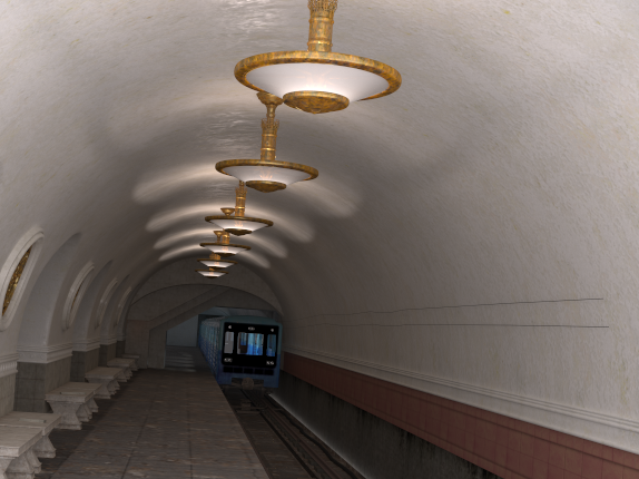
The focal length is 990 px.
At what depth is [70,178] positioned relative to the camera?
1009 cm

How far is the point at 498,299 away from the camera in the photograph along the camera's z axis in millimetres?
10794

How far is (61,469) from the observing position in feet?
35.2

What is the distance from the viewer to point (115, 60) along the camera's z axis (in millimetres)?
7322

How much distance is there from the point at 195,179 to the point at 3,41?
30.9ft

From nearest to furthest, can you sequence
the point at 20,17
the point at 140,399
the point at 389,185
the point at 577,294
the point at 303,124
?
the point at 20,17, the point at 577,294, the point at 303,124, the point at 389,185, the point at 140,399

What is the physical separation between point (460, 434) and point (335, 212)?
4.43 m

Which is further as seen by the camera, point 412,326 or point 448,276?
point 412,326

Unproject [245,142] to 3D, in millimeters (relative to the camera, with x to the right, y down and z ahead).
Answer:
(-915, -1194, 12244)

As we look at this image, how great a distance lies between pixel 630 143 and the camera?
21.8ft

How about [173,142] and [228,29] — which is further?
[173,142]

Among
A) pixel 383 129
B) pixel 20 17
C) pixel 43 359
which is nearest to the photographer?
pixel 20 17

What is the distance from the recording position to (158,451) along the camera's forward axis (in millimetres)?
12837

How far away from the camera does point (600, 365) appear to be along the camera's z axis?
841cm

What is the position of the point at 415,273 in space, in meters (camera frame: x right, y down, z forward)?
(1.34, 0.48, 13.86)

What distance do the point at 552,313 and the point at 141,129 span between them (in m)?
4.45

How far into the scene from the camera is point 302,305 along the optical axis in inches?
1094

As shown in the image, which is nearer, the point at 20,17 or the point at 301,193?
the point at 20,17

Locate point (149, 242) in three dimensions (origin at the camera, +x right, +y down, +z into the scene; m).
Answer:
(-3.79, 0.06, 21.92)

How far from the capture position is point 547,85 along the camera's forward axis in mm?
6910

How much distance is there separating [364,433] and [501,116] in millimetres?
12252

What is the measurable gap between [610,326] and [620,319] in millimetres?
226

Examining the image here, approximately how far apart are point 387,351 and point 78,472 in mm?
7535
